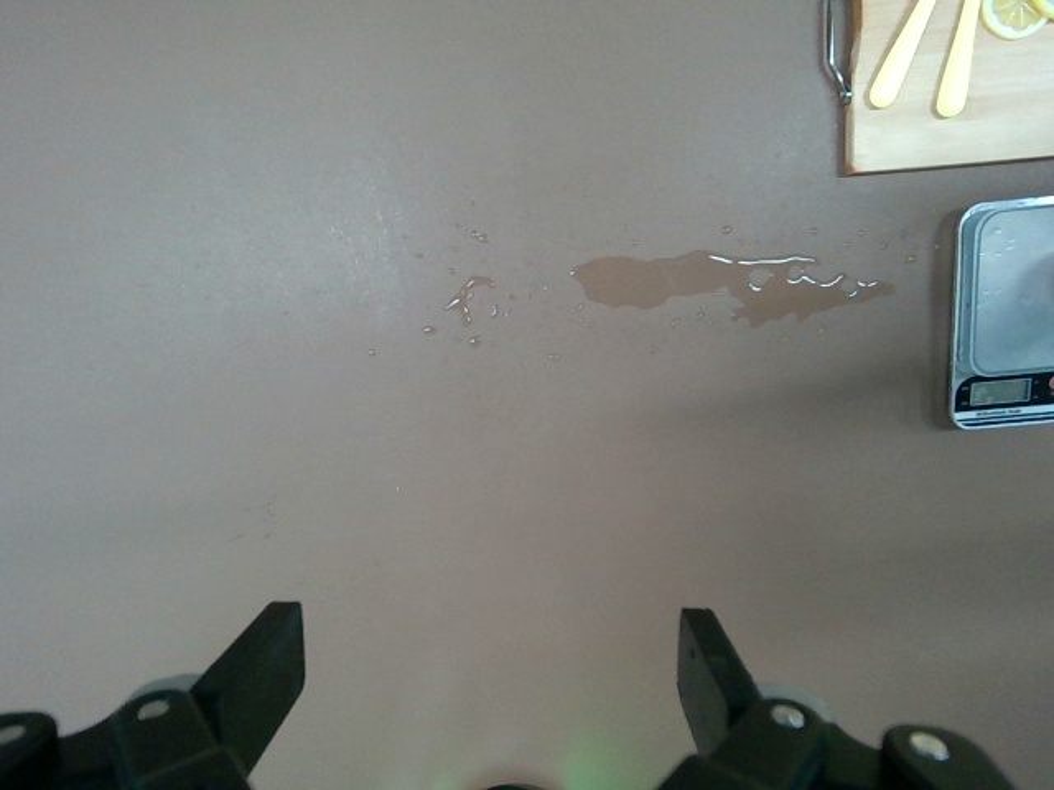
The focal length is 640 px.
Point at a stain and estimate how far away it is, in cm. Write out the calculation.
Pixel: (774, 288)
Edges: (576, 279), (877, 296)
Size in the image = √((877 - 576)² + (296 - 279)²) = 301 px
Actual size ≈ 27.7 cm
Distance from the camera = focal length × actual size / size in the image = 640 × 27.7 / 301 = 58.9 cm
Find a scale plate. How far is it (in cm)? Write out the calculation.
Pixel: (1005, 262)
Edges: (1002, 203), (1002, 425)
Size in the image = 425 - 203 = 222 px
Actual size ≈ 20.1 cm
Distance from the camera = focal length × actual size / size in the image = 640 × 20.1 / 222 = 57.9 cm
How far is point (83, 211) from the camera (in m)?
0.563
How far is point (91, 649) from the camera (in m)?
0.657
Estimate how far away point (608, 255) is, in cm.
57.4
